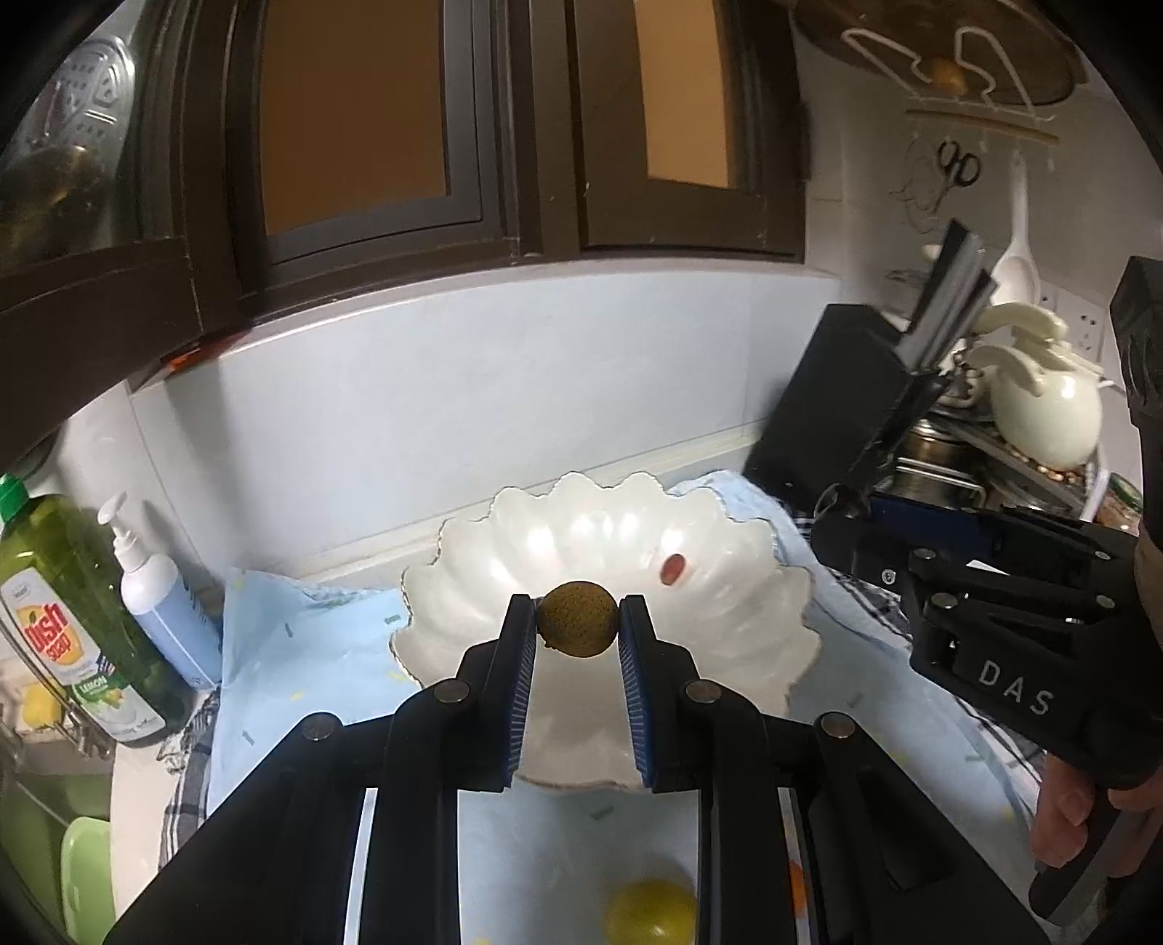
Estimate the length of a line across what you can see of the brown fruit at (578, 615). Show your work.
Actual size ≈ 2.1 cm
Opposite edges: (578, 581), (578, 656)
Size in the image = 656 - 581 = 75 px
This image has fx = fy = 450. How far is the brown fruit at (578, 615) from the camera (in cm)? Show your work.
Distance from the camera = focal length × actual size / size in the image = 450 × 2.1 / 75 = 12.6 cm
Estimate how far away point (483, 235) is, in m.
0.401
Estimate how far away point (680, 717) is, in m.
0.071
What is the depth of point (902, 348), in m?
0.273
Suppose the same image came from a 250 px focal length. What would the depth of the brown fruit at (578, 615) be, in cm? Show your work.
Distance from the camera = focal length × actual size / size in the image = 250 × 2.1 / 75 = 7.0 cm
